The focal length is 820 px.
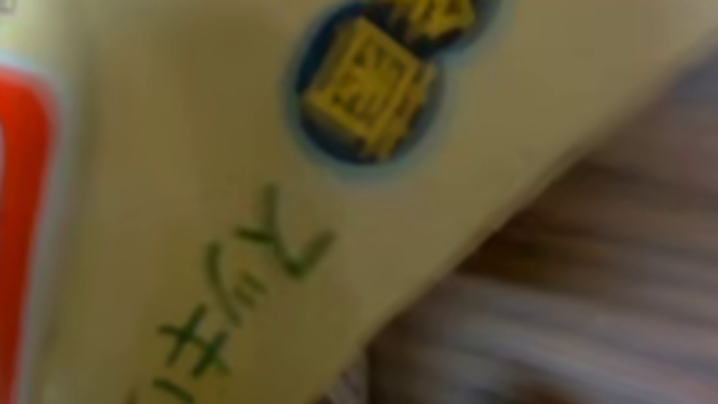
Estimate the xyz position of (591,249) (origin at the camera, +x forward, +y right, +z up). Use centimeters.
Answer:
(11.5, 2.9, -0.6)

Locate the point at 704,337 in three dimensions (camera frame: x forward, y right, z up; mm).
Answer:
(117, 43, -17)

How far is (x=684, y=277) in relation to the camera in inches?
4.53

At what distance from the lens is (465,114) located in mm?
94

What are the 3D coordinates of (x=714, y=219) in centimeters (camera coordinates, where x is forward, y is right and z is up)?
(11.3, 4.3, -0.2)

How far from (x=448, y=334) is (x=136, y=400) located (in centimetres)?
5.5

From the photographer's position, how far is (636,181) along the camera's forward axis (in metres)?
0.11

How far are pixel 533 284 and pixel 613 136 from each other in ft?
0.08

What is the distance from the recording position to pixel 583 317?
4.67 inches

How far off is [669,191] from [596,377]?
0.089ft

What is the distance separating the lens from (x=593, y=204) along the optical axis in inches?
4.45

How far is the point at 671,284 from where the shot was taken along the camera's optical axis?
0.379 feet

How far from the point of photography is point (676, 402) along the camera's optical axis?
0.12m

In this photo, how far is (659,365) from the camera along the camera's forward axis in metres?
0.12

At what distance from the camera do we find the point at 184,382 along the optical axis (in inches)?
3.12
